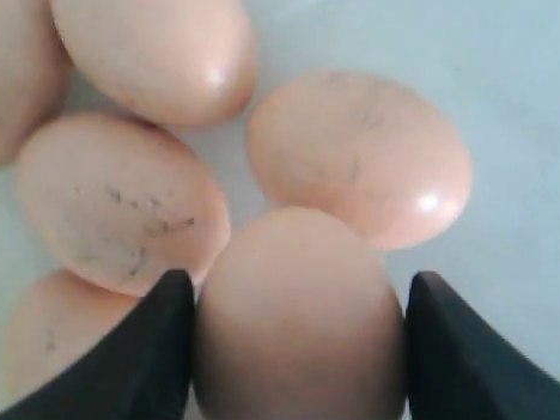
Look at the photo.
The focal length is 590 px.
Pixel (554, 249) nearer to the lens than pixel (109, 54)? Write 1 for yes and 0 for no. 0
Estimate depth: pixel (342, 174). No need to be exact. 5 inches
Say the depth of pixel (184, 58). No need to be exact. 6 inches
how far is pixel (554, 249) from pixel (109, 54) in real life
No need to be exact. 5 inches
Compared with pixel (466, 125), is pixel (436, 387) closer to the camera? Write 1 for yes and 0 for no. 1
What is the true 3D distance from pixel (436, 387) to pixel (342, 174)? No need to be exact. 2 inches
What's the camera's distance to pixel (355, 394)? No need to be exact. 4 inches
